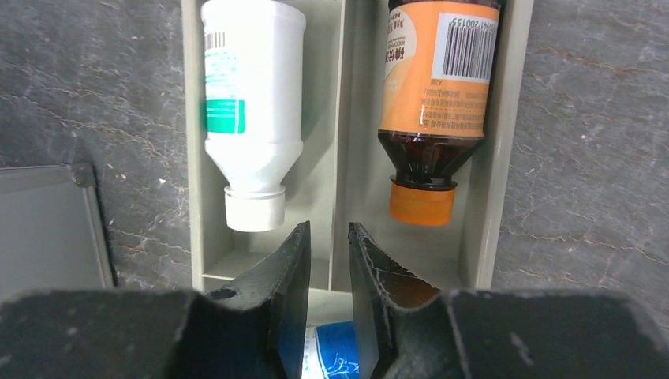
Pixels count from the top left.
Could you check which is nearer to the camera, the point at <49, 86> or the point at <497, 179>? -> The point at <497, 179>
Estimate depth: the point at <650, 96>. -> 15.6 centimeters
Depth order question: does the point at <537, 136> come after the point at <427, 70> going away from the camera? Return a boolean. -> True
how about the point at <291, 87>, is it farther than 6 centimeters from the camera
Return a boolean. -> True
